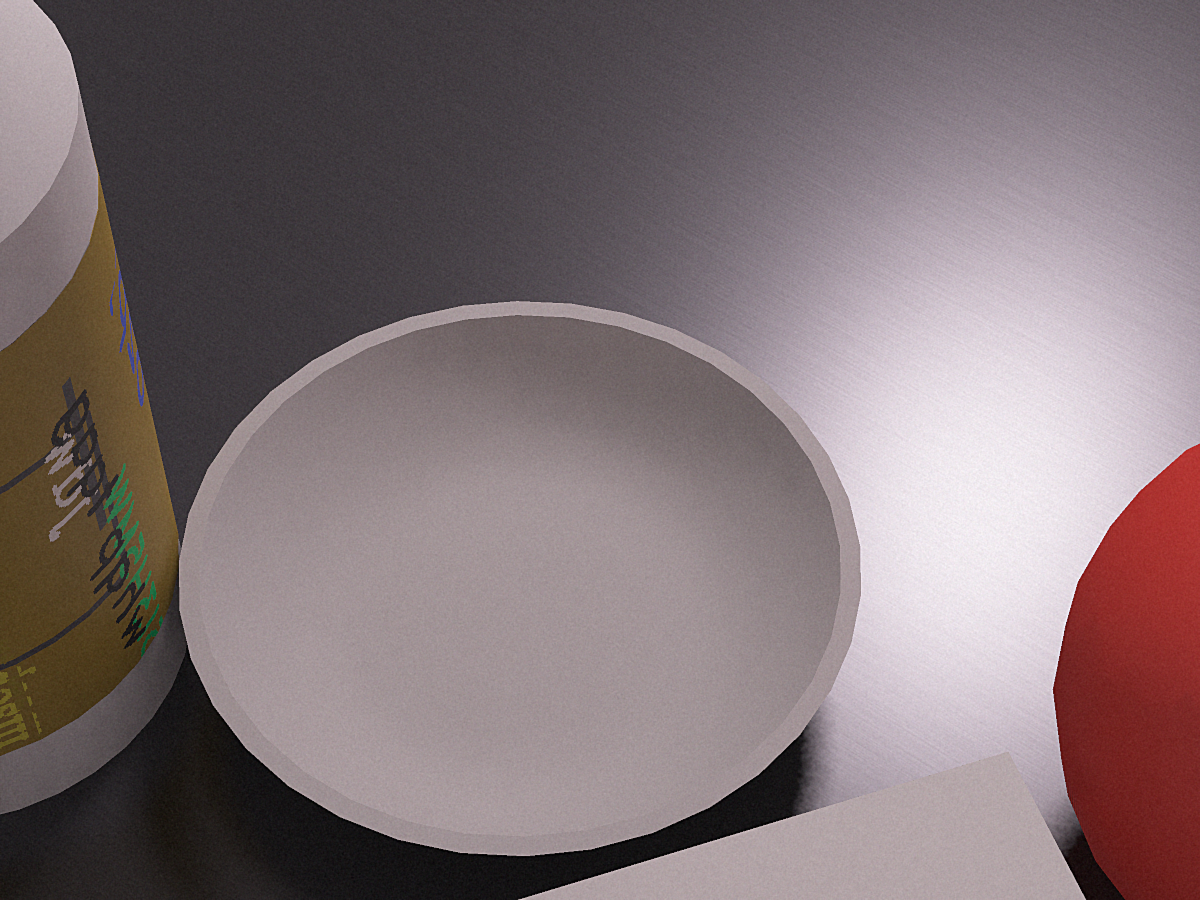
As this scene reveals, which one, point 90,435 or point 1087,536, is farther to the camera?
point 1087,536

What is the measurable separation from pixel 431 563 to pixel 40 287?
0.103m

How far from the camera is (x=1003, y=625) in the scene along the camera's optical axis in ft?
1.199

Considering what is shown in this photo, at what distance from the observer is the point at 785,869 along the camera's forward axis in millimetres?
204

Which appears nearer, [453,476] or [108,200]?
[453,476]

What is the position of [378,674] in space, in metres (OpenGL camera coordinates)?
(-0.033, -0.034, -0.354)

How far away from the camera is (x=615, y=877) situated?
0.203 meters

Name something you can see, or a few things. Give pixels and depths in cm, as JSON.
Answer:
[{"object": "bowl", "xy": [519, 578], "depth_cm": 36.5}]

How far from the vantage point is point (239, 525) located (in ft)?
1.171

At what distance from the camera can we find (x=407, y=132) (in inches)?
17.04

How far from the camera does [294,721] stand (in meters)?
0.340

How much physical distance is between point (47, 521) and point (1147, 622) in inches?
5.52

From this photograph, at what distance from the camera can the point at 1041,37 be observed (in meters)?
0.450

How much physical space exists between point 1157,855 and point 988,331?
0.132 meters

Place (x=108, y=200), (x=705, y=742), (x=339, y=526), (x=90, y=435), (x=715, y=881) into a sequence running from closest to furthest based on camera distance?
(x=715, y=881) < (x=90, y=435) < (x=705, y=742) < (x=339, y=526) < (x=108, y=200)

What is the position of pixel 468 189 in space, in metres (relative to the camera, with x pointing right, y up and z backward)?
(-0.024, 0.047, -0.424)

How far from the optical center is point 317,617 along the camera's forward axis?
1.178ft

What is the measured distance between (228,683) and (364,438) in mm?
55
